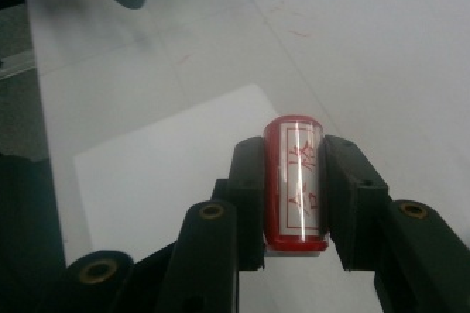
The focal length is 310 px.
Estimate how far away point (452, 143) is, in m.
0.217
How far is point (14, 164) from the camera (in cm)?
33.1
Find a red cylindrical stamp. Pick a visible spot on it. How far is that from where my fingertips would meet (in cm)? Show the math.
Where the fingertips would meet: pixel (290, 162), depth ≈ 11.2 cm
Red cylindrical stamp: pixel (294, 198), depth ≈ 8.7 cm
Forward = object depth - fingertip depth = 8.7 - 11.2 = -2.5 cm
Right of the fingertips ≈ -0.1 cm
Down from the fingertips ≈ 0.9 cm
Total distance = √(forward² + right² + down²) = √((-2.5)² + (-0.1)² + 0.9²) = 2.7 cm
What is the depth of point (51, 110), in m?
0.239
